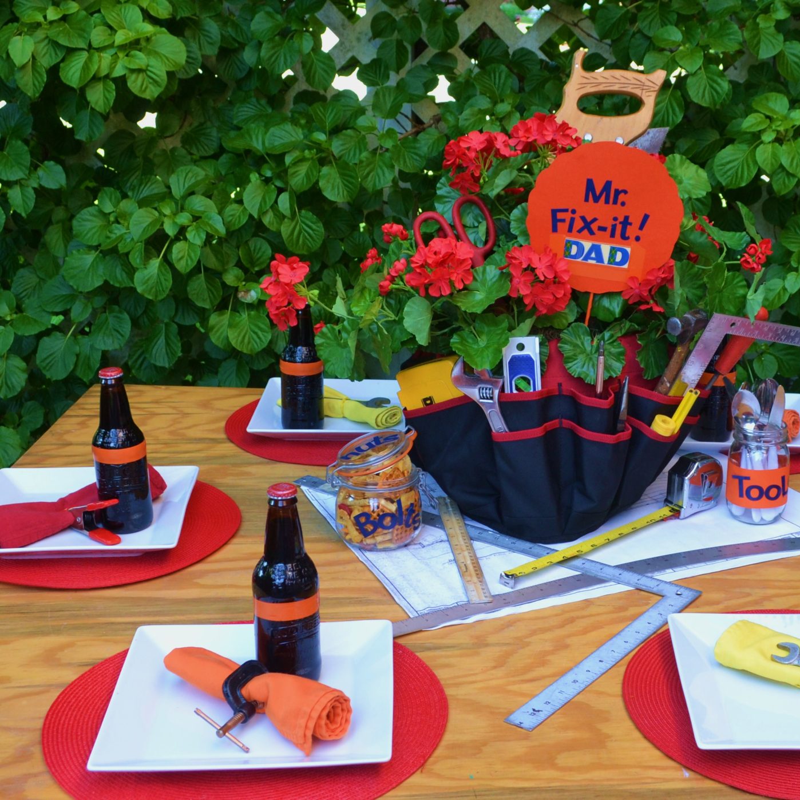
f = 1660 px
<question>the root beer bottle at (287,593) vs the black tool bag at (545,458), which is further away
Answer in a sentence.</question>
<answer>The black tool bag is more distant.</answer>
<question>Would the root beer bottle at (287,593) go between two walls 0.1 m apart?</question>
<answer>Yes</answer>
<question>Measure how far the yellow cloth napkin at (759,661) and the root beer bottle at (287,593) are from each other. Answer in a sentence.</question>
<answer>I get 0.47 m.</answer>
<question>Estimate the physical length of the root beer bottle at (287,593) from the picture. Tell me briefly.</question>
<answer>Maybe 0.18 m.</answer>
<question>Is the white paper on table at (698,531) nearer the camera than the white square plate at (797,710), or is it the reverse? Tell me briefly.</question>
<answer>Closer: the white square plate</answer>
